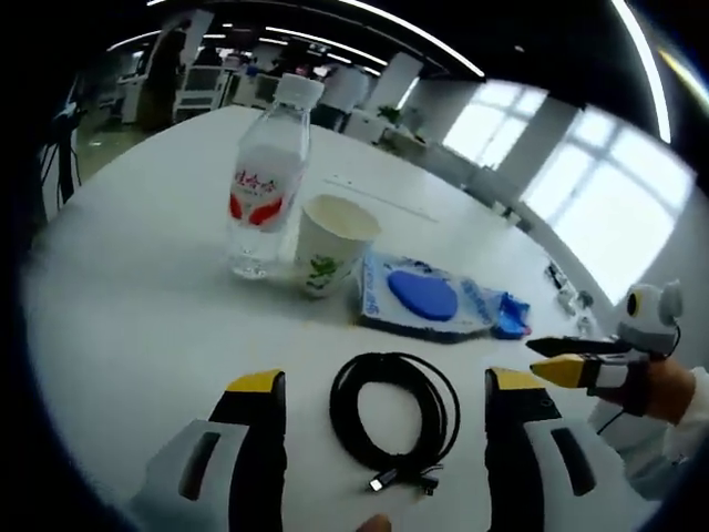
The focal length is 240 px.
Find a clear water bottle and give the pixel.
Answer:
(266,177)

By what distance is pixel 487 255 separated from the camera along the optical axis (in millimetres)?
581

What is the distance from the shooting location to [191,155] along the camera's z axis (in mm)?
287

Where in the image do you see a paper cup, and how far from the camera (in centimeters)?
(330, 244), 17.6 centimeters

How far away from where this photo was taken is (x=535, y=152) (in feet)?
7.278

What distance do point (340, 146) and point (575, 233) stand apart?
241.8 centimetres

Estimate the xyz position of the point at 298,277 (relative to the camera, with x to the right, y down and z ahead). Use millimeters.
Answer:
(-74, 5, 213)

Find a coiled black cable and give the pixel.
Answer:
[396,416]

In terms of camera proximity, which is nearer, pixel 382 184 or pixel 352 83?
pixel 382 184

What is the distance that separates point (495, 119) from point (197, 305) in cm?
416.9

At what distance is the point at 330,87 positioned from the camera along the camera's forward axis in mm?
1902

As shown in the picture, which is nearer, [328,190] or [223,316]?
[223,316]

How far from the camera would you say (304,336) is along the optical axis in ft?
0.613

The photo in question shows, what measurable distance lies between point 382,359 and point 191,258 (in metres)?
0.208

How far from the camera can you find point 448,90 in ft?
12.761

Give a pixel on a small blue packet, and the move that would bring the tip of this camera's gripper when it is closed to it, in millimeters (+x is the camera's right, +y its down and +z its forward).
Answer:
(511, 314), offset (246, 25, 251)

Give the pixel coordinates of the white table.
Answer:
[132,321]

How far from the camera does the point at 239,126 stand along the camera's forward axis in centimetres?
47.5

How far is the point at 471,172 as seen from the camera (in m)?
2.135

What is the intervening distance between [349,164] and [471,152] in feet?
11.581

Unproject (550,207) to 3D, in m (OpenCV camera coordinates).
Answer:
(1.945, -0.733, 2.057)

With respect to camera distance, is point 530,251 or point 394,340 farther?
point 530,251
